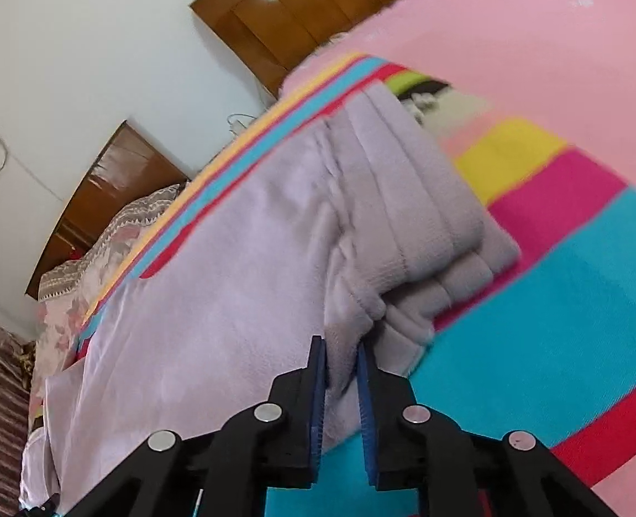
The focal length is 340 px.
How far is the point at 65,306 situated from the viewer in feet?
5.007

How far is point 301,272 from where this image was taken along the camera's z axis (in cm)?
17.0

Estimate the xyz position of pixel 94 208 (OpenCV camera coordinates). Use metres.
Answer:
(-1.275, -0.285, 1.627)

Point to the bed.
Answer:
[614,37]

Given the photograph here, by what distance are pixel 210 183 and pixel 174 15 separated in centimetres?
134.9

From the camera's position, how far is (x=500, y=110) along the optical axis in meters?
0.179

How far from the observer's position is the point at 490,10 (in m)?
0.502

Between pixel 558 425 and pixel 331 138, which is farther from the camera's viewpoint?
pixel 331 138

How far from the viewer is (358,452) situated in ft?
0.378

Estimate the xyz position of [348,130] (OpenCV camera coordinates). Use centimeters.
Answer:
(1.9, -8.4, 21.3)

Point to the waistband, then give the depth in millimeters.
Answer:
[420, 209], 138 millimeters

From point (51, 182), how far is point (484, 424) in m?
2.183

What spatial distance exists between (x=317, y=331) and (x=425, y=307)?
0.048 metres

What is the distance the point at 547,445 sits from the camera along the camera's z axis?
2.96 inches

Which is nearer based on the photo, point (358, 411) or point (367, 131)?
point (358, 411)

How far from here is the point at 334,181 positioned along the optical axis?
186mm

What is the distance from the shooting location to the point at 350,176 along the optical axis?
18.2 cm

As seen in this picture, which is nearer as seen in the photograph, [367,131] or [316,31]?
[367,131]
